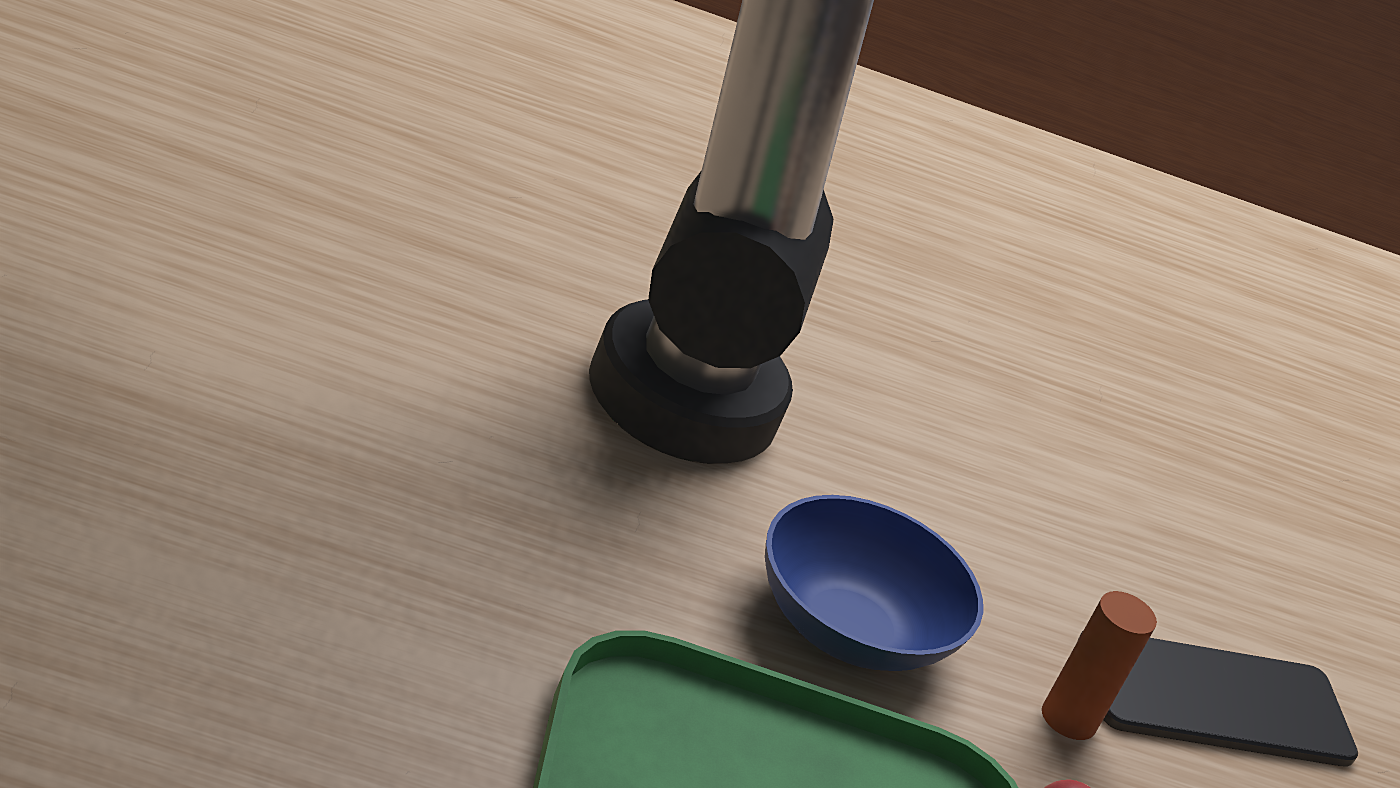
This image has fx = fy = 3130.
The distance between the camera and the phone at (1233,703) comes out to 5.8 feet.
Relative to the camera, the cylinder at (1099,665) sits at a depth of 5.5 feet.
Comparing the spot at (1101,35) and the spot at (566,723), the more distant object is the spot at (1101,35).
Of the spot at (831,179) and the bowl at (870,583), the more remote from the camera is the spot at (831,179).
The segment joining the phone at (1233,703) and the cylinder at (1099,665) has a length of 0.4 feet.
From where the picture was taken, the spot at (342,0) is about 6.7 feet away.
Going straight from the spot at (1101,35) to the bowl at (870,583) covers 8.3 feet.
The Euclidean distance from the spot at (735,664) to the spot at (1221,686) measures 1.0 feet.
